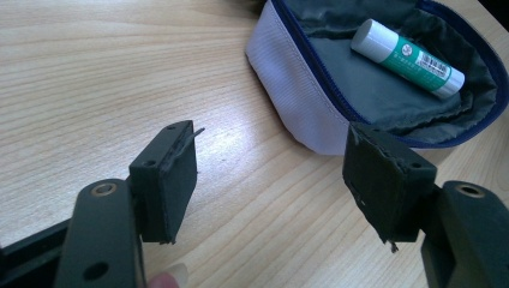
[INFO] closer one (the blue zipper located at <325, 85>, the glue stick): the blue zipper
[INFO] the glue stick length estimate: 3.9 in
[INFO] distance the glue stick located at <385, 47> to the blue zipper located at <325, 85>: 4.4 in
